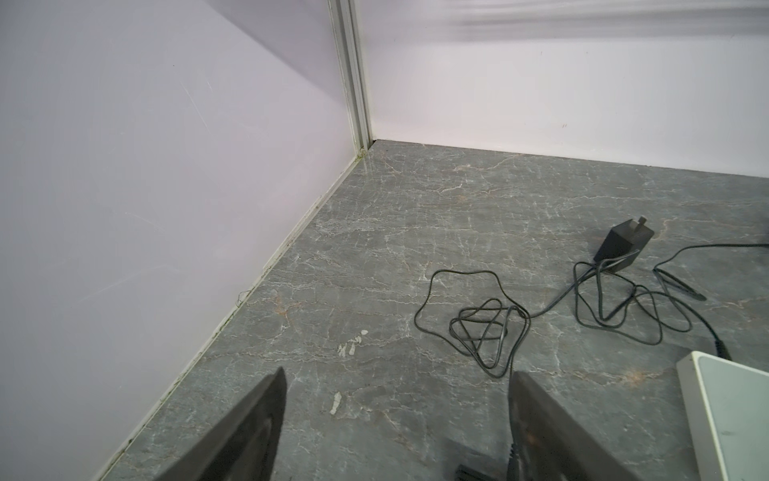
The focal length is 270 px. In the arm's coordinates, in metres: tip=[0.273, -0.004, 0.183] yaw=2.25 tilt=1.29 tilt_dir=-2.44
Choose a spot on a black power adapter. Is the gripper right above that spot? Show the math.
Black power adapter: at (629, 236)
Spot straight below the gripper: (403, 480)
Error right in the picture ≈ 0.256 m
Error up in the picture ≈ 0.177 m
Picture right, in the arm's axes = (cos(yaw), sin(yaw)) = (cos(2.25), sin(2.25)) = (-0.628, 0.778)
Picture up, in the arm's axes = (-sin(yaw), cos(yaw)) = (-0.778, -0.628)
Move = error right × picture right + error up × picture up = 0.256 × (-0.628, 0.778) + 0.177 × (-0.778, -0.628) = (-0.298, 0.088) m
New position = tip + move = (0.273, -0.004) + (-0.298, 0.088) = (-0.025, 0.084) m
Length of the move = √((-0.298)² + 0.088²) = 0.311 m
Lined up (within 0.02 m)? 0.311 ≥ 0.02, so no
